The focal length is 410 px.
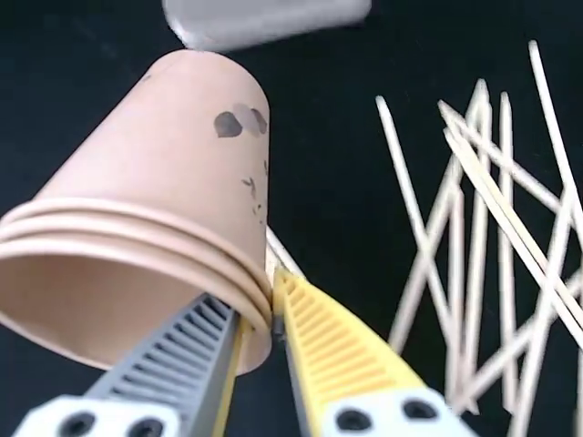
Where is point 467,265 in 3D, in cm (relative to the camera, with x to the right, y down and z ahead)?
(11.1, 3.0, 25.7)

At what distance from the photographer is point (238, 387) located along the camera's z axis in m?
0.241

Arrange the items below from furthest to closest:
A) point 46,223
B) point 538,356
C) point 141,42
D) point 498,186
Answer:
point 141,42 > point 498,186 > point 538,356 > point 46,223

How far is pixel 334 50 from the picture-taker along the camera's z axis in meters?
0.301

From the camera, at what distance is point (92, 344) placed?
0.138 meters

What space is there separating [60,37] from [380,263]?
0.281 meters

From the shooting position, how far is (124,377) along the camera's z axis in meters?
0.084

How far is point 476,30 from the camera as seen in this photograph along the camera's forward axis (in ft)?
0.999

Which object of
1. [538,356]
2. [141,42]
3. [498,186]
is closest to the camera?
[538,356]

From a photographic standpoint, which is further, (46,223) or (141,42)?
(141,42)

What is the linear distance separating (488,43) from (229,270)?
0.961 feet

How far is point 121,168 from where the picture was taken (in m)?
0.103

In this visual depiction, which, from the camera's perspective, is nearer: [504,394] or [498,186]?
[504,394]

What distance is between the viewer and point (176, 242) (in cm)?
9.4

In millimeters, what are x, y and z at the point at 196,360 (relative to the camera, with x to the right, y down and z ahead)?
(-20, 31, 90)

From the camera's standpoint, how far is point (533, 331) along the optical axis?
0.781 feet

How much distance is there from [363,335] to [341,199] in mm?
180

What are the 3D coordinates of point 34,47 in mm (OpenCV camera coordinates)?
(-188, -124, 301)

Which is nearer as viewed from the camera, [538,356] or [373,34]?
[538,356]

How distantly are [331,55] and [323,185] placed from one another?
0.100 m

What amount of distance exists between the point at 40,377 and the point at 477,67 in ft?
1.148

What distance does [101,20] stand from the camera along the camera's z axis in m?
0.307

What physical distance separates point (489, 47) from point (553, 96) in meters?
0.056
